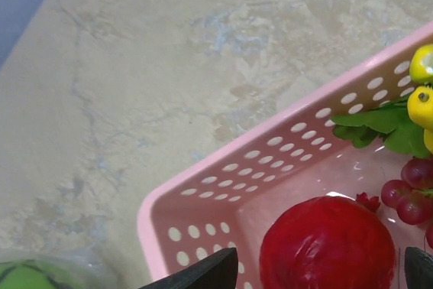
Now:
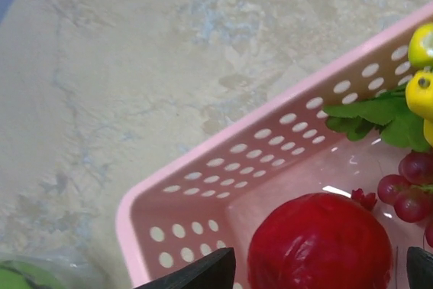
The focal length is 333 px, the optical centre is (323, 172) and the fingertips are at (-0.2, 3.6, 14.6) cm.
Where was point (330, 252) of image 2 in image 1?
[338, 250]
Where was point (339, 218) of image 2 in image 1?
[346, 219]
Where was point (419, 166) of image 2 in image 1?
[420, 171]
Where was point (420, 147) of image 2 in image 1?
[421, 154]
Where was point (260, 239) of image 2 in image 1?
[272, 239]
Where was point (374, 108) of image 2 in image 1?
[378, 117]
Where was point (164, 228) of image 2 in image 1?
[181, 229]
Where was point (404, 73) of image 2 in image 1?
[406, 85]
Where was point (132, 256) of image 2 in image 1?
[152, 254]
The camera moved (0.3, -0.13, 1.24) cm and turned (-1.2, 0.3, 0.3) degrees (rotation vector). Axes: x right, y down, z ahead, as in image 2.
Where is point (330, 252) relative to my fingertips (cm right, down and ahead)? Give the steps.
In image 1: (338, 250)
Lens distortion: small
With the camera's turn undone = (338, 250) rotated by (1.2, -0.3, -0.3) degrees = (337, 243)
Parallax in y = 243 - 252 = -9 px, too small to triangulate
Depth by eye ≈ 14.6 cm
Right of the camera = (x - centre x) · depth / focal length = (330 - 323) · 14.6 / 333 = 0.3 cm
Down from the camera = (y - centre y) · depth / focal length = (252 - 172) · 14.6 / 333 = 3.5 cm
Offset = (right, down, depth) - fingertips = (0.3, 3.5, 14.6) - (-0.2, 3.6, 14.6) = (0.5, -0.1, 0.0) cm
Is that point where the fingertips would close? yes
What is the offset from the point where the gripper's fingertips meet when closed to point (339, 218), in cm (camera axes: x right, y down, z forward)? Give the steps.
In image 1: (346, 219)
Lens distortion: small
With the camera's turn undone = (346, 219) rotated by (1.2, -0.3, -0.3) degrees = (344, 212)
Parallax in y = 212 - 218 = -6 px, too small to triangulate
Depth by eye ≈ 15.5 cm
Right of the camera = (x - centre x) · depth / focal length = (339 - 323) · 15.5 / 333 = 0.7 cm
Down from the camera = (y - centre y) · depth / focal length = (218 - 172) · 15.5 / 333 = 2.1 cm
Offset = (right, down, depth) - fingertips = (0.7, 2.1, 15.5) - (-0.2, 3.6, 14.6) = (0.9, -1.5, 0.9) cm
Is that point where the fingertips would close? no
